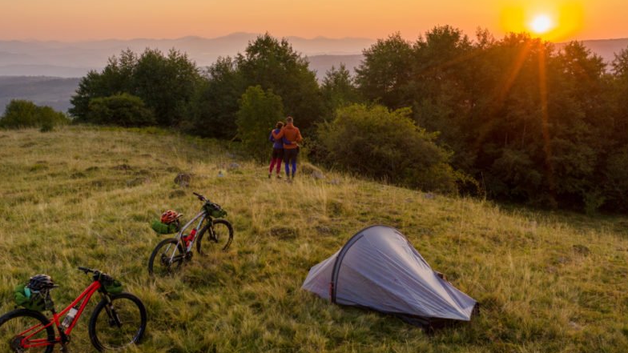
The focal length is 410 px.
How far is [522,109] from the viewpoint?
3265 cm

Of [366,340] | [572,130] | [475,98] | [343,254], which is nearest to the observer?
[366,340]

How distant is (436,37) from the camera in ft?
131

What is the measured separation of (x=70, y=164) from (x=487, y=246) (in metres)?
19.4

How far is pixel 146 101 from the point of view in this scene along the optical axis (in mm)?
54152

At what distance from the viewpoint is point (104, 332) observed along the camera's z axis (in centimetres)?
584

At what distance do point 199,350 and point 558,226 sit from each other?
13.2 metres

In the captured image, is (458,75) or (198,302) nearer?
(198,302)

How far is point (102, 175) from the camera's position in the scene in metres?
18.0

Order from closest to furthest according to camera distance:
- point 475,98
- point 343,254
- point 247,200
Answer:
point 343,254 → point 247,200 → point 475,98

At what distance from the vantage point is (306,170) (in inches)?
742

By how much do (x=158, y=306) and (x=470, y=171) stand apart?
32.3m

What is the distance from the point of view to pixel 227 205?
474 inches

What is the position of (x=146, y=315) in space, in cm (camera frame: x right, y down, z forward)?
(-248, 207, 603)

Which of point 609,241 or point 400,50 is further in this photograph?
point 400,50

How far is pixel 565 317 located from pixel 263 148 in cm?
2478

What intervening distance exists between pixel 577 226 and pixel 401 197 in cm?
1719

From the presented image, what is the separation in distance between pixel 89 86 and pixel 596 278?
62371 millimetres

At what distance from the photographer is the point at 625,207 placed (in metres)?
31.0

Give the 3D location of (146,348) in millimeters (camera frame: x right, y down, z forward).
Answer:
(-2295, 2359, 5543)

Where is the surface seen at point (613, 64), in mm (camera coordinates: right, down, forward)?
(27997, -10434, 38159)

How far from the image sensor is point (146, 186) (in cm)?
1510

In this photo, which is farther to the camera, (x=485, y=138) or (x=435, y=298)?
(x=485, y=138)
